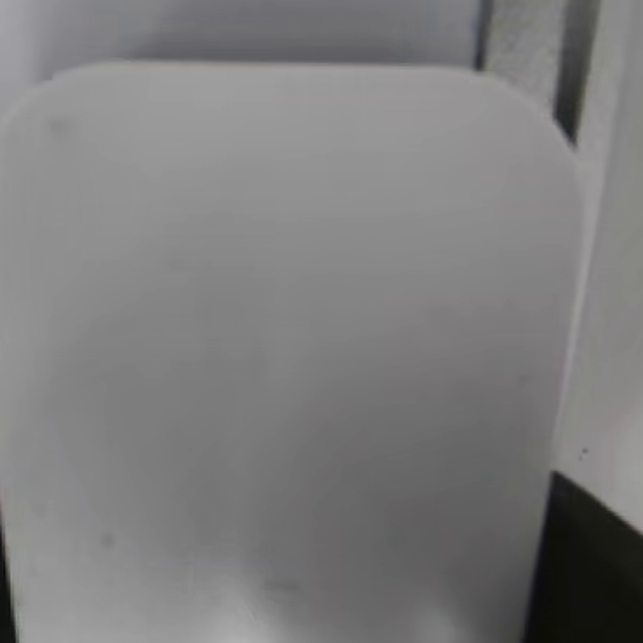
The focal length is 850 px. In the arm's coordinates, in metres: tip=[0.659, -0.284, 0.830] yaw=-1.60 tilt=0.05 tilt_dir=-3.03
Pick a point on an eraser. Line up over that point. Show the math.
Eraser: pixel (276, 422)
Spot straight below the gripper: (271, 534)
Error right in the image ~ 0.000 m
Error up in the image ~ 0.028 m
Image right, in the arm's axes = (cos(yaw), sin(yaw)) = (cos(-1.60), sin(-1.60)) = (-0.029, -1.000)
Image up, in the arm's axes = (-sin(yaw), cos(yaw)) = (1.000, -0.029)
Move = error right * image right + error up * image up = 0.000 * (-0.029, -1.000) + 0.028 * (1.000, -0.029) = (0.028, -0.001) m
Goal = tip + move = (0.659, -0.284) + (0.028, -0.001) = (0.687, -0.285) m
Length of the move = sqrt(0.028**2 + (-0.001)**2) = 0.028 m
Lined up before the move (within 0.02 m)? 0.028 >= 0.02, so no
